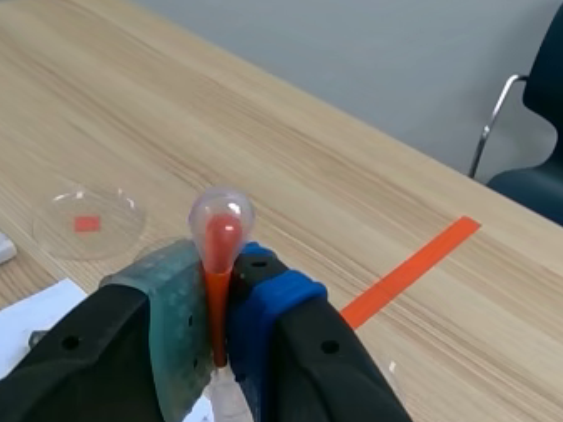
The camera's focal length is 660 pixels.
So how far away from us is the point at (547, 252) in this picture?
From the viewpoint of this photo, the point at (547, 252) is 60.5 cm away.

From the point at (547, 252), how far is the point at (124, 342)?
The 3D distance between the point at (547, 252) and the point at (124, 342) comes to 58.1 cm.

Would you say the point at (124, 342) lies more than 20 cm from where the camera is?
nope

Measure how far the point at (316, 27) and the point at (62, 287) are from each other.
Measured in 3D, the distance from the point at (316, 27) to the point at (62, 287) is 85.0 cm.

What is the distance between the camera and the point at (413, 339)?
The point at (413, 339) lies at roughly 49.4 cm from the camera.

How much extra depth does the point at (480, 12) have over the point at (62, 287)?
The point at (480, 12) is farther from the camera than the point at (62, 287) by 62.7 cm.

Please report the distance between the lens and the point at (316, 27).
The camera sees the point at (316, 27) at a depth of 121.0 cm.

Please tell me the depth of the point at (169, 69) as seen from the camera.
Relative to the camera, the point at (169, 69) sits at a depth of 80.4 cm.

